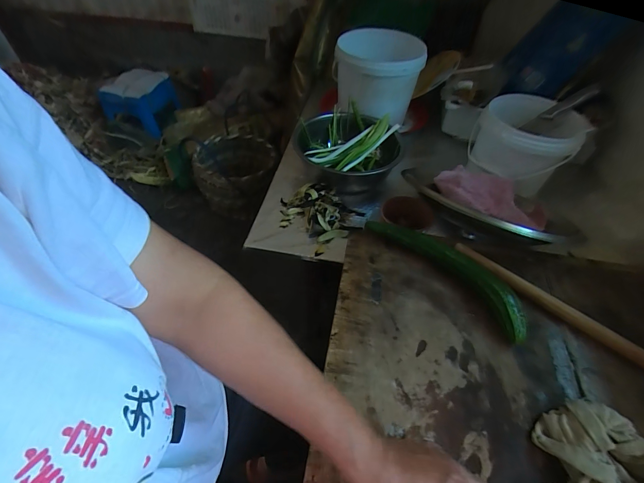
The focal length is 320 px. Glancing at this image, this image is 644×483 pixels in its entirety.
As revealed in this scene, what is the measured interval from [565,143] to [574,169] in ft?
0.90

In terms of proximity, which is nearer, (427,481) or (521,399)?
(427,481)

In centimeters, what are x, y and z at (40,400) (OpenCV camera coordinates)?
(-15.0, 8.4, 16.7)

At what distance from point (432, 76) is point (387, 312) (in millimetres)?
828

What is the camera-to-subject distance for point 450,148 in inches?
34.43

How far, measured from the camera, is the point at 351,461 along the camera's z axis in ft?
0.81

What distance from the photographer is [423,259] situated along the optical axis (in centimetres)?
50.8

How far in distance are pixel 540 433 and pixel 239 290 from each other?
1.223 feet

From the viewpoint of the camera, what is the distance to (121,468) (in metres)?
0.20

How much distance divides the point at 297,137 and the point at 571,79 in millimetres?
705

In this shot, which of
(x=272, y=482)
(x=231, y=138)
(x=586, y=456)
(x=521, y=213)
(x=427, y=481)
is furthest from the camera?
(x=231, y=138)

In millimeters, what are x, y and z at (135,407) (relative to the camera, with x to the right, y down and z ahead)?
(-125, 111, 211)

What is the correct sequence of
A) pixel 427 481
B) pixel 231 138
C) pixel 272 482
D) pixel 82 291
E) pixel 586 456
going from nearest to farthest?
pixel 82 291, pixel 427 481, pixel 586 456, pixel 272 482, pixel 231 138

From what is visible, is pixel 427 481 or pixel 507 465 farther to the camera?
pixel 507 465

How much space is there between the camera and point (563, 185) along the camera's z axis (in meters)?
0.88

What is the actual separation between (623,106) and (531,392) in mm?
728

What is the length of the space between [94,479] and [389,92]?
0.94m

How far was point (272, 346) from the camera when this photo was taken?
279mm

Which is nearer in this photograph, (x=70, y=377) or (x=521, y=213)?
(x=70, y=377)

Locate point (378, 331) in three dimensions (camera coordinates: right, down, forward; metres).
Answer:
(0.078, 0.124, 0.436)

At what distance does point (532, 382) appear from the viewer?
400 millimetres

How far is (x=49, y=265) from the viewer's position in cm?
17.7

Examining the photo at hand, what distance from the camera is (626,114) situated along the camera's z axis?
2.373 ft
